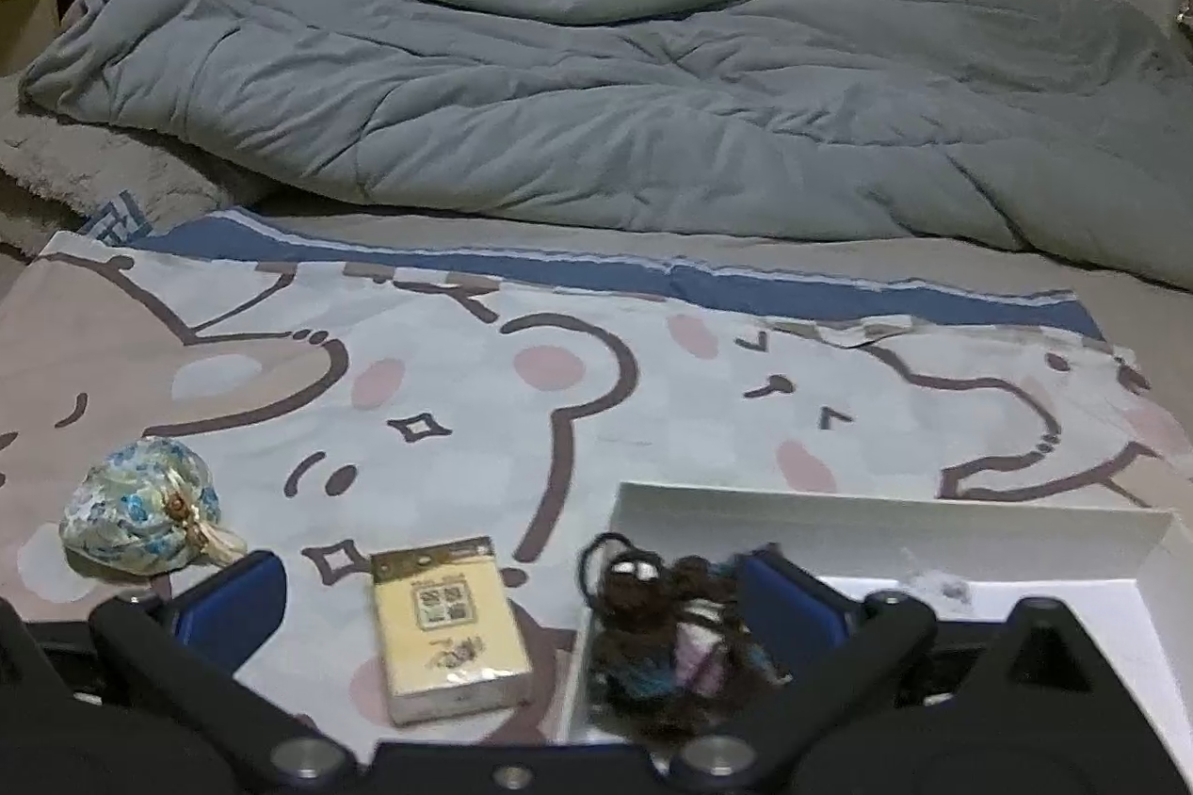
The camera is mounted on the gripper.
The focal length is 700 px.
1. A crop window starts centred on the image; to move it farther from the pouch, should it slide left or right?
Right
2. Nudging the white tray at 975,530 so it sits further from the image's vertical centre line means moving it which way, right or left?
Right
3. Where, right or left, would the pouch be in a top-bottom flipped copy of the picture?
Left
